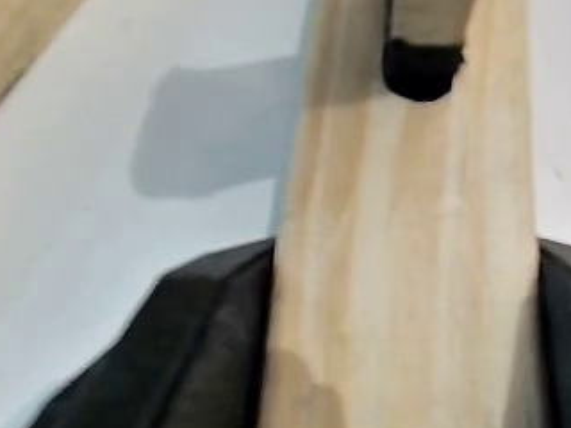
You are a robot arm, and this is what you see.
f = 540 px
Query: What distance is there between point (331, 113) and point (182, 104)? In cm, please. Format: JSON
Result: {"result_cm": 4.8}
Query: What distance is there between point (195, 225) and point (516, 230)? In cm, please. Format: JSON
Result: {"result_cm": 6.6}
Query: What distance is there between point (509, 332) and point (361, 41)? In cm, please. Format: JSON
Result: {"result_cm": 6.2}
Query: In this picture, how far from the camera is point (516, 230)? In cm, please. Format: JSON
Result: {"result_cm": 8.2}
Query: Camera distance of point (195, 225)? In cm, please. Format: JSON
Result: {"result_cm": 11.8}
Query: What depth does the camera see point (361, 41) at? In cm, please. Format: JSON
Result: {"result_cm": 10.5}
